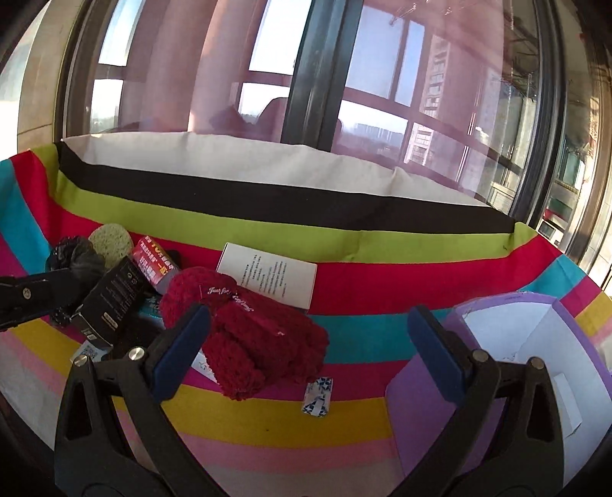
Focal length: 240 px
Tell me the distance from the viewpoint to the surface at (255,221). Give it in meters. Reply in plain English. Relative to the camera, the surface at (255,221) sits at a depth of 0.271 m.
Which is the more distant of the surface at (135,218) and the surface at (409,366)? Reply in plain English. Between the surface at (135,218) and the surface at (409,366), the more distant from the lens is the surface at (135,218).
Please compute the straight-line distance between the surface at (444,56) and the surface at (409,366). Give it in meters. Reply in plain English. The vector from the surface at (444,56) to the surface at (409,366) has a length of 0.486 m.
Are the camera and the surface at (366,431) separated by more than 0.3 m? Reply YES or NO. NO.
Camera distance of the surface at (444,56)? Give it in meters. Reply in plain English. In this image, the depth of the surface at (444,56) is roughly 0.281 m.
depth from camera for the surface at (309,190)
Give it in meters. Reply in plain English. In this image, the depth of the surface at (309,190) is roughly 0.268 m.
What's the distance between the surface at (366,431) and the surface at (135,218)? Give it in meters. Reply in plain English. Measured point to point, the surface at (366,431) and the surface at (135,218) are 0.354 m apart.
